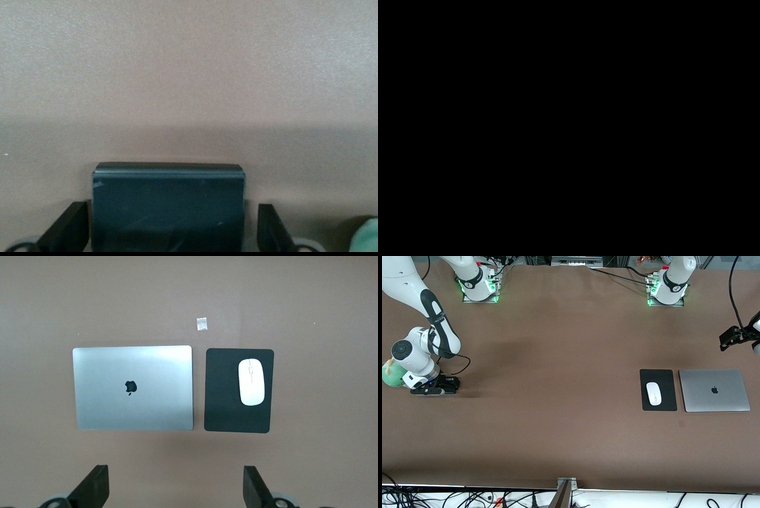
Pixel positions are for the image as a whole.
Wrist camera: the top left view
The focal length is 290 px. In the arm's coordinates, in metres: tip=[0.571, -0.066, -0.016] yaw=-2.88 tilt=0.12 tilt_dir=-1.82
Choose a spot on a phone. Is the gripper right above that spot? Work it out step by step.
Phone: pixel (168, 221)
Going straight down, the gripper lands at: (175, 211)
Offset right in the picture ≈ -0.004 m
Offset up in the picture ≈ 0.006 m (measured parallel to the ground, though from here the point appears below the landing spot)
Picture right, in the arm's axes = (cos(yaw), sin(yaw)) = (cos(-2.88), sin(-2.88)) = (-0.966, -0.259)
Picture up, in the arm's axes = (-sin(yaw), cos(yaw)) = (0.259, -0.966)
Move = offset right × picture right + offset up × picture up = -0.004 × (-0.966, -0.259) + 0.006 × (0.259, -0.966) = (0.005, -0.005) m
Goal = tip + move = (0.571, -0.066) + (0.005, -0.005) = (0.576, -0.071) m
Length of the move = √(0.005² + (-0.005)²) = 0.007 m
Lined up (within 0.02 m)? 0.007 < 0.02, so yes
